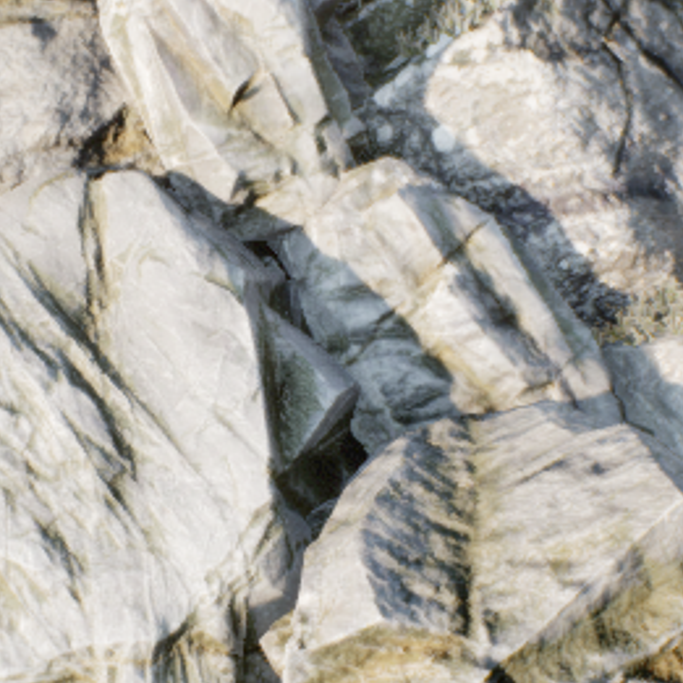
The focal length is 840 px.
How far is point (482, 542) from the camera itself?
22.5 feet

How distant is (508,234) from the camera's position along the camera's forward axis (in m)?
9.88

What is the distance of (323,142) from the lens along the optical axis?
9.47 metres

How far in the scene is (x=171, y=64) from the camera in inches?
370

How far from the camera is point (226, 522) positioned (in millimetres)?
7279

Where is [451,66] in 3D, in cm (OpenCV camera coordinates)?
(114, -310, 1021)

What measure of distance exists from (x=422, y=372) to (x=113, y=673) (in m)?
4.28

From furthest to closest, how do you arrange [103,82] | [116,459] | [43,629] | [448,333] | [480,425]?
[103,82]
[448,333]
[480,425]
[116,459]
[43,629]

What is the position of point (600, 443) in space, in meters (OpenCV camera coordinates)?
(1.92, 0.82, 7.00)

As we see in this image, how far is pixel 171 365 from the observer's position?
8075 millimetres

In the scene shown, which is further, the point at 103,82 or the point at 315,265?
the point at 103,82

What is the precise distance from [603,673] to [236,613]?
2.83 m

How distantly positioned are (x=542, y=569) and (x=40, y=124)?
751 centimetres

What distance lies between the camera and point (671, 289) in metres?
9.64

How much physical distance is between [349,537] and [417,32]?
6701mm

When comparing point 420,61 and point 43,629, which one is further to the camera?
point 420,61

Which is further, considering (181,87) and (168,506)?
(181,87)

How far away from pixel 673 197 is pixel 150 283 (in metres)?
5.84

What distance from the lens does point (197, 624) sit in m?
7.06

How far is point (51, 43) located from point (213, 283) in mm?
4426

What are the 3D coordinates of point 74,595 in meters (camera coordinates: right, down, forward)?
(-2.39, 2.29, 7.08)

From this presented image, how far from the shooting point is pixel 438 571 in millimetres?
6591

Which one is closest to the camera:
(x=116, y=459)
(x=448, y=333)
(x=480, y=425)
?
(x=116, y=459)
